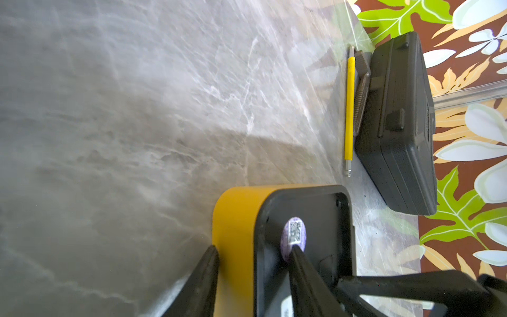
Aim at the paper barcode label seen at (287, 307) image vertical direction - down
fingertips to the black case seen at (395, 138) - 0.220 m
the paper barcode label seen at (287, 307) sideways correction - right: 0.018 m
